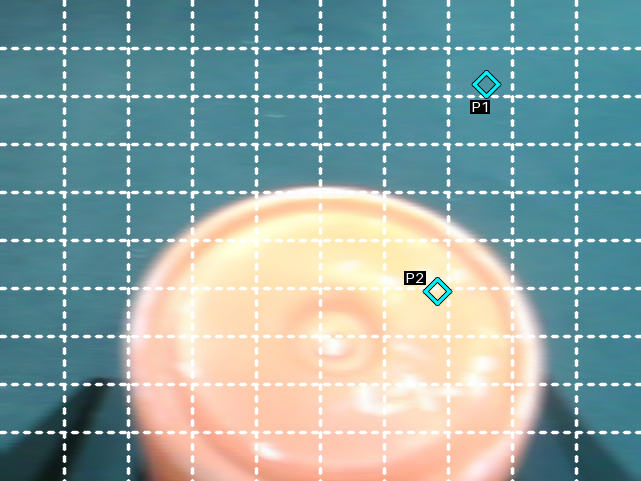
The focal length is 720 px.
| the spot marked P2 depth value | 0.091 m. |
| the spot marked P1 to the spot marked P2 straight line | 0.612 m. |
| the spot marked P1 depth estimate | 0.668 m. |
